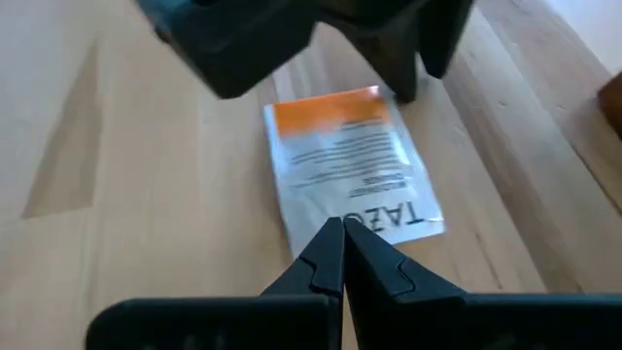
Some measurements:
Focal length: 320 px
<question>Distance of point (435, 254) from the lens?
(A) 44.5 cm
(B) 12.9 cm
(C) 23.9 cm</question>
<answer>B</answer>
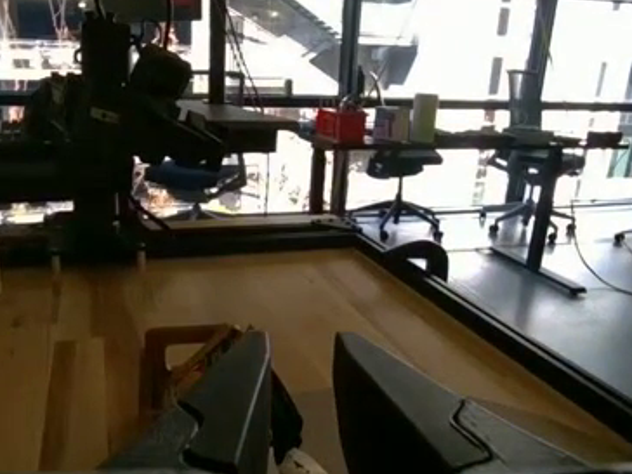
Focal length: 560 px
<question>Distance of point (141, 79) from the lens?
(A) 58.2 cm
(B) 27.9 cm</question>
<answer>A</answer>
